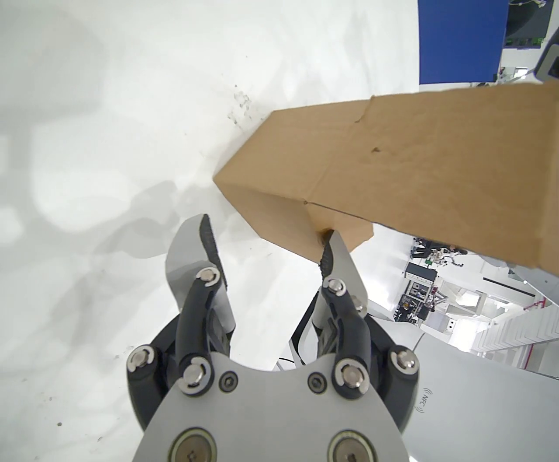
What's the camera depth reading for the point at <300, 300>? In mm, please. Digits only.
309
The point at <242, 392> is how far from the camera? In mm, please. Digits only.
55
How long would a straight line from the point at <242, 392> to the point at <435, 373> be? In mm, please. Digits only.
423
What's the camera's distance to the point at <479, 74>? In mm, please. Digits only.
674
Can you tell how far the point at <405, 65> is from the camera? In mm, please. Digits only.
327
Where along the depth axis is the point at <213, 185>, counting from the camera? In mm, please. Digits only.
152
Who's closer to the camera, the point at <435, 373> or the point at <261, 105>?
point at <261, 105>
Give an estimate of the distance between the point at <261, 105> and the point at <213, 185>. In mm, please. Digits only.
74
